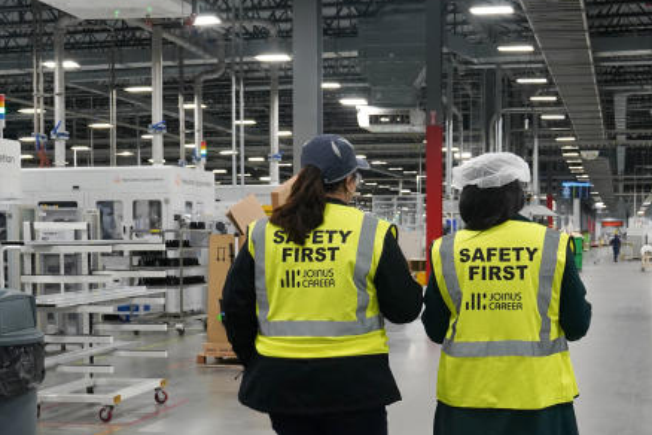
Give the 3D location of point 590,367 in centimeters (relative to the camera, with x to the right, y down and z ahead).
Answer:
(280, 158, 1005)

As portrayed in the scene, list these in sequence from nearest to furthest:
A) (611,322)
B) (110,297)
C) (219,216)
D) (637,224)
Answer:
1. (110,297)
2. (611,322)
3. (219,216)
4. (637,224)

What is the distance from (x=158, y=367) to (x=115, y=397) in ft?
10.7

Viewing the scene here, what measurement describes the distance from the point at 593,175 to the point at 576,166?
2.38 m

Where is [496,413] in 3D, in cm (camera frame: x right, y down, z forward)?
(55, 63, 308)

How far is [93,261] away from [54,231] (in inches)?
96.3

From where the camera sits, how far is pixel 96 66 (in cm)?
2416

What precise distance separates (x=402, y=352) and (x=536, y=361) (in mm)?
8939

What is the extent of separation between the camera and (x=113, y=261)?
16157mm

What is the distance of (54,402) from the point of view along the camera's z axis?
8355 millimetres

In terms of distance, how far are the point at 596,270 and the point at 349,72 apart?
1141 cm

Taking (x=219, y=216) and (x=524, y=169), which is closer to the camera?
(x=524, y=169)

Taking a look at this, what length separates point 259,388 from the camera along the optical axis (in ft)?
10.3

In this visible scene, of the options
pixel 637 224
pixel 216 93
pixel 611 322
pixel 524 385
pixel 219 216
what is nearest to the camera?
pixel 524 385

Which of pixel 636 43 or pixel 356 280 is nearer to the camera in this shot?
pixel 356 280

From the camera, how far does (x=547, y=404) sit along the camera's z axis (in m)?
3.02

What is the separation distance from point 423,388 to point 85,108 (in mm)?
28192

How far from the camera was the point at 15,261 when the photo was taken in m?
8.20

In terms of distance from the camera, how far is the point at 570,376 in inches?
125

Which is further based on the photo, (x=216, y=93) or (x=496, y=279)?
(x=216, y=93)

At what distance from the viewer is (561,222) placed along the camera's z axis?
40.8 meters

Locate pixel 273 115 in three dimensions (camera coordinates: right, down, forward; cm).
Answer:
(-123, -245, 2437)

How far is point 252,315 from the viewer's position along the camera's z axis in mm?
3260
